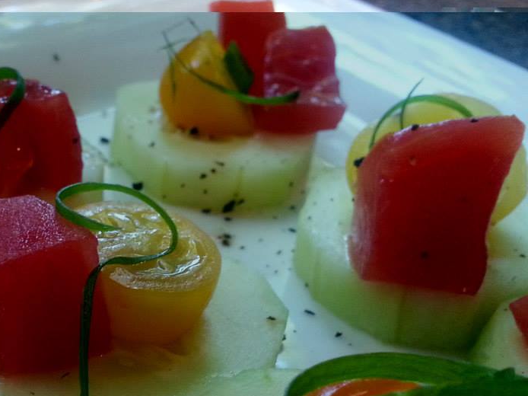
distance camera to the golden tomato slice at (156, 281) - 0.180 m.
camera-to-cucumber slice at (128, 385) distance - 0.179 m.
the green herb garnish at (100, 267) depth - 0.170 m.
